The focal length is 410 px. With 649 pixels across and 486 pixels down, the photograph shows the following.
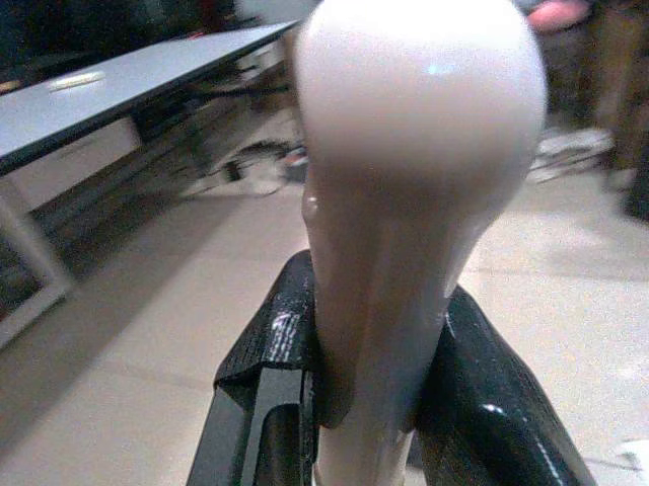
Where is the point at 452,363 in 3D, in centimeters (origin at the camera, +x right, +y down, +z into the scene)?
(1.8, 1.8, 6.1)

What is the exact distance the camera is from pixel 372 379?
0.205 ft

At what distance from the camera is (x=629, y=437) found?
2.585 ft

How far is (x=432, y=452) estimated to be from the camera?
0.067m

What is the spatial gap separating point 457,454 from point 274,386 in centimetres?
2.8

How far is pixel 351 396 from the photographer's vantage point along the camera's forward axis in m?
0.066

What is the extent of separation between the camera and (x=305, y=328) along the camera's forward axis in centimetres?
6.3

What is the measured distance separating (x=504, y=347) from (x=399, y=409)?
2.3 centimetres

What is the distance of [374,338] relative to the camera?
0.057 meters

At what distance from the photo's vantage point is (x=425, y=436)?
0.228 ft

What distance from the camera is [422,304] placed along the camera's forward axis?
2.14 inches

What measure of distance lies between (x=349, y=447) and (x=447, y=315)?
0.102 feet

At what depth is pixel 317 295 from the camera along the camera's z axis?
0.197 ft

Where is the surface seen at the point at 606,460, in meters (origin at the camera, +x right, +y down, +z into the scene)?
(0.511, 0.399, 0.768)

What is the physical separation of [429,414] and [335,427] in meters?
0.017

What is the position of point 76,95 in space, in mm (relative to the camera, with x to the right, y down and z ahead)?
(-594, -350, 954)

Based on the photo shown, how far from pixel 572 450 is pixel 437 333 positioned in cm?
2.3
